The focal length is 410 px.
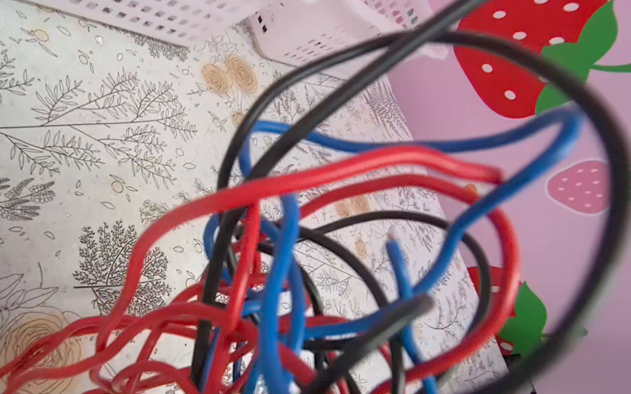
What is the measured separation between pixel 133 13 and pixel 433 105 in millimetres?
571

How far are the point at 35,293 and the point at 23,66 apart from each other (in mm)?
123

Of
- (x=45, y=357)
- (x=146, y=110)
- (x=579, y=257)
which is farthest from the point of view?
(x=579, y=257)

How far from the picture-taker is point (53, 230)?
0.18 metres

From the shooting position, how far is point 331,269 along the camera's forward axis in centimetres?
37.4

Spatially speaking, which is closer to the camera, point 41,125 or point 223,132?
point 41,125

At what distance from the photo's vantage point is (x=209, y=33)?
1.013 feet

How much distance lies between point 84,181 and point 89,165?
0.036 feet

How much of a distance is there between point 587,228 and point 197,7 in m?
0.58

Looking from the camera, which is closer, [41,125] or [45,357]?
[45,357]

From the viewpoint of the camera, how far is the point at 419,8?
559mm

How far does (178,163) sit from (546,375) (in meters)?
0.63

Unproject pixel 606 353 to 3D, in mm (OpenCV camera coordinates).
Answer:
(366, 196, 633)

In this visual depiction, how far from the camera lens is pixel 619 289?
62.6cm

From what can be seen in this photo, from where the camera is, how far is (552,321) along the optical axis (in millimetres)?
663

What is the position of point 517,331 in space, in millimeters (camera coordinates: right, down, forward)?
(285, 190, 685)

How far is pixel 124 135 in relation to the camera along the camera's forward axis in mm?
245

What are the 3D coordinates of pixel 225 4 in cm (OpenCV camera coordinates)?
(-6.1, -11.8, 27.6)

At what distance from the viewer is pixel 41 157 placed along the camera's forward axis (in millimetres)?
194

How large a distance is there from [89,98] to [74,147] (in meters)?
0.04

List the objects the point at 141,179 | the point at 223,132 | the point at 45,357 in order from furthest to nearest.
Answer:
the point at 223,132, the point at 141,179, the point at 45,357

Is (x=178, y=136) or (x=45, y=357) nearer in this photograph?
(x=45, y=357)

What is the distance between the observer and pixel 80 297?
7.18 inches
